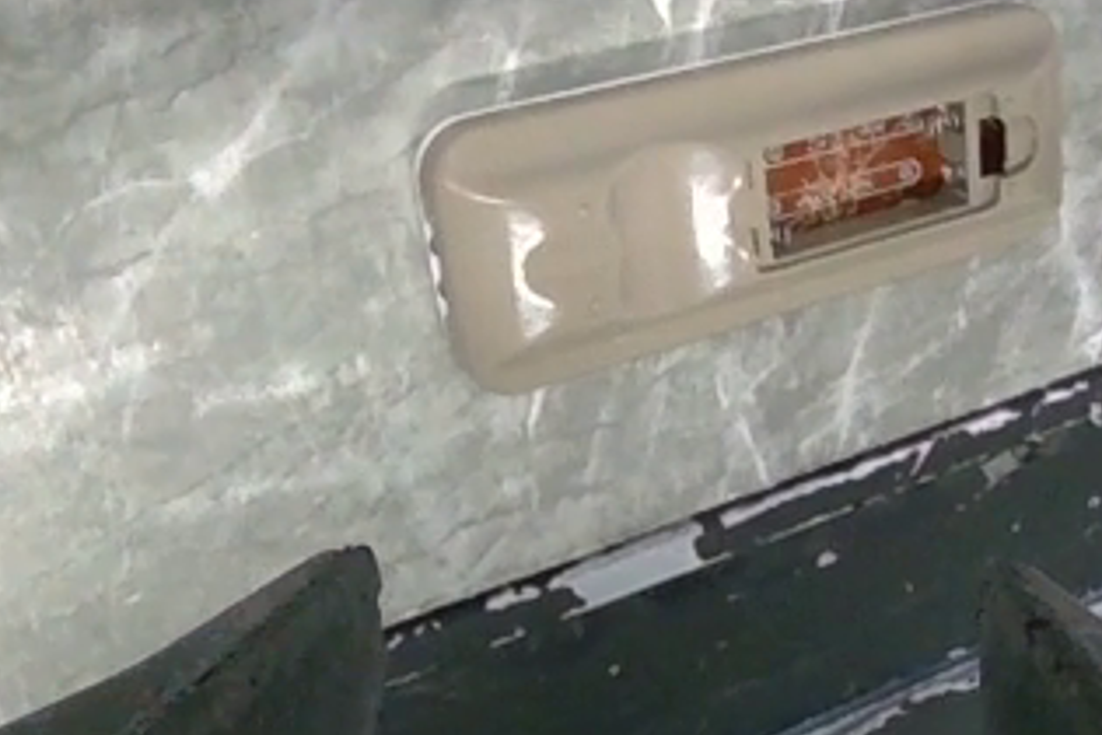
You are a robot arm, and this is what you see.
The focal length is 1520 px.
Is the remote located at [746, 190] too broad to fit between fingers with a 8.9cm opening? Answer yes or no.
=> no
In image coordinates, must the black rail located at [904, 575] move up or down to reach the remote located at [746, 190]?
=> up
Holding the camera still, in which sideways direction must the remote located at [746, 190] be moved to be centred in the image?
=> left
